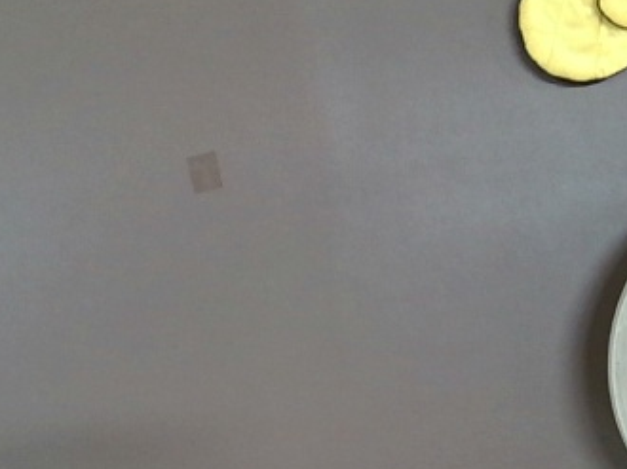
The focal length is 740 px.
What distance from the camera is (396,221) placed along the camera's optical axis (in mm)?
593

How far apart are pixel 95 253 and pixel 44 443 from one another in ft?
0.531

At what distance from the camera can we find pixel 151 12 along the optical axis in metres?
0.603

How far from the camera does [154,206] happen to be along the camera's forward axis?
0.593 meters

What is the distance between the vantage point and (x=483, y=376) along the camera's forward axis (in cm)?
58.5

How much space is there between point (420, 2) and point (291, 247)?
0.711 feet

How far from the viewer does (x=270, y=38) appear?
1.977 ft

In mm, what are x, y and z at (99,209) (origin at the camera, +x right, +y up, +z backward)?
(-173, 19, -593)

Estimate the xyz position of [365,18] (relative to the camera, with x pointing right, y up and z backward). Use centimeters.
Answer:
(4.0, 16.8, -60.4)

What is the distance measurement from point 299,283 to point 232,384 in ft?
0.319

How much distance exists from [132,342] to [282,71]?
24.8 centimetres

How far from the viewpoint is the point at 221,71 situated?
0.601 metres

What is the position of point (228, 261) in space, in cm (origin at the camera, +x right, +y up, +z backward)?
(-6.8, -2.2, -59.0)

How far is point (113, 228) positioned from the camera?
0.592 m

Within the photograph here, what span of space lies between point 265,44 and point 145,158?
0.430ft

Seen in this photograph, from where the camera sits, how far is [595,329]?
589mm

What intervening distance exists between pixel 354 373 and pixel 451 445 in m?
0.097

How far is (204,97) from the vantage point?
599 mm
